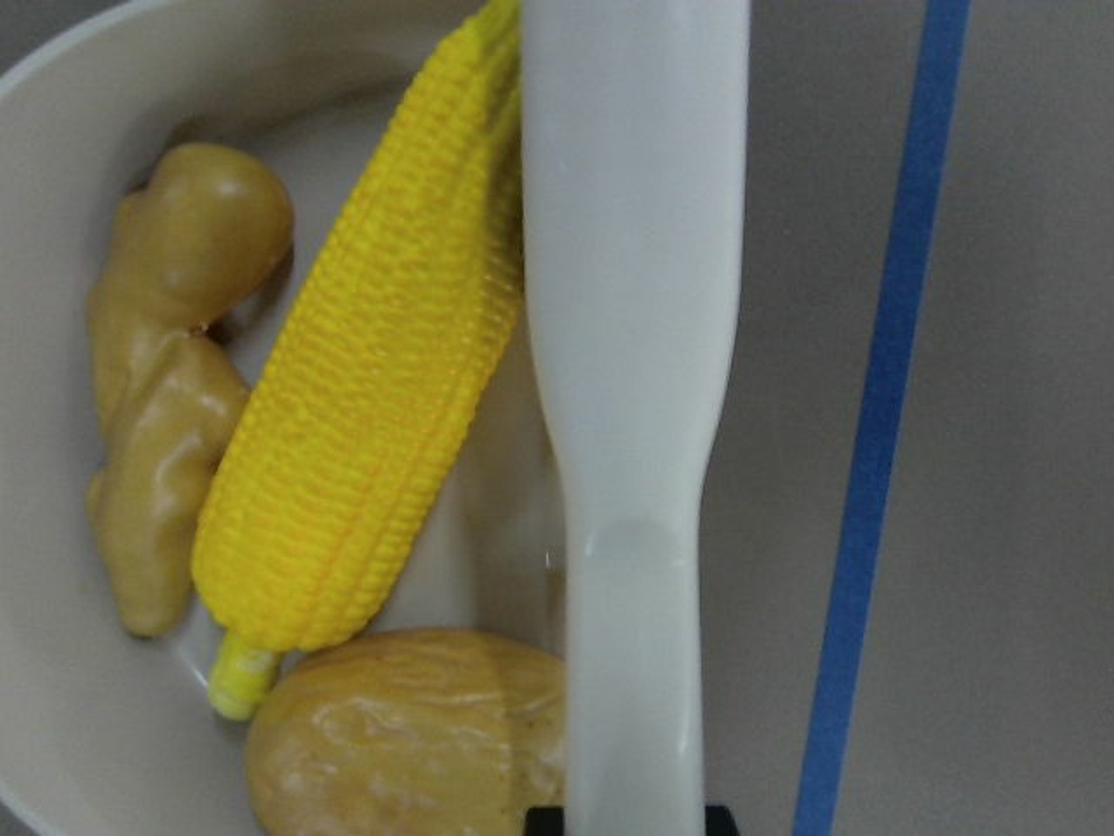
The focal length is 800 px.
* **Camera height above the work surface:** 21.6 cm
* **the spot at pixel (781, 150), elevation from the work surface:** 0.0 cm
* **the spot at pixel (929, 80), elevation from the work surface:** 0.0 cm
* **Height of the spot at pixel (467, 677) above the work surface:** 3.0 cm
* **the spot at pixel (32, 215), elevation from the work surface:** 4.1 cm
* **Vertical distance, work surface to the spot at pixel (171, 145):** 2.3 cm
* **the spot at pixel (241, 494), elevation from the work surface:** 4.0 cm
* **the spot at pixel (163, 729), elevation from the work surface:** 2.6 cm
